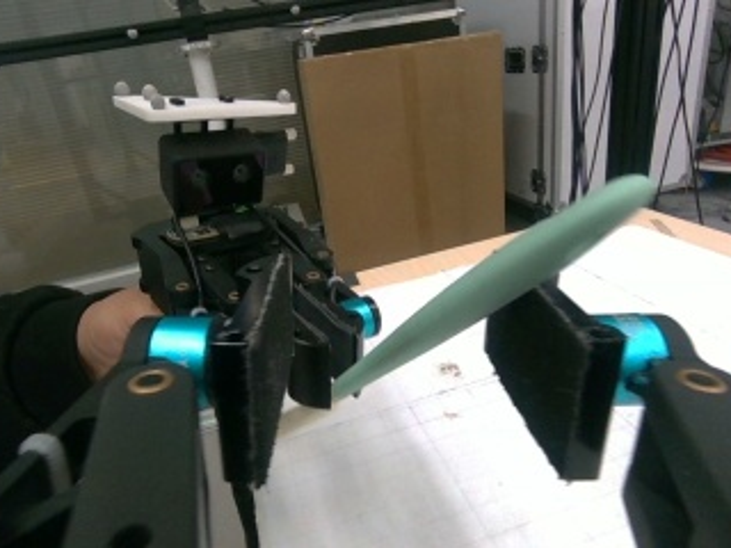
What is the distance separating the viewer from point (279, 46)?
2260 mm

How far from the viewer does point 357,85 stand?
1803 mm

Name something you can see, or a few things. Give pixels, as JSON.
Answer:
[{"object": "strip", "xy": [496, 286]}]

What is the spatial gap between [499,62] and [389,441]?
6.134 feet

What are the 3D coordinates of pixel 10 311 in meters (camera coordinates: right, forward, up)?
(-0.222, 0.297, -0.024)

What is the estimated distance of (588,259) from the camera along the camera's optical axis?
56.5cm

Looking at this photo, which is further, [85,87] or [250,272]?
[85,87]

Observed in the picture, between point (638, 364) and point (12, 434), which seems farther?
point (12, 434)

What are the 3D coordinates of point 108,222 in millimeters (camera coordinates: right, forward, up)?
(-1262, 2366, 252)

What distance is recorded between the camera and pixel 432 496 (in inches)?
11.85

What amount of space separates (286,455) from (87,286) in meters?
2.430

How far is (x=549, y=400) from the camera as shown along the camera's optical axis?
81 millimetres

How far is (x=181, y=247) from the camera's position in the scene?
210mm

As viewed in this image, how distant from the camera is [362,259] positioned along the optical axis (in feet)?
6.765

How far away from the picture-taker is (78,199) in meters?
2.290

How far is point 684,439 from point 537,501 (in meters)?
0.266

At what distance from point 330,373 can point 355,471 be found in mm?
205

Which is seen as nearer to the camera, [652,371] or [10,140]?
[652,371]
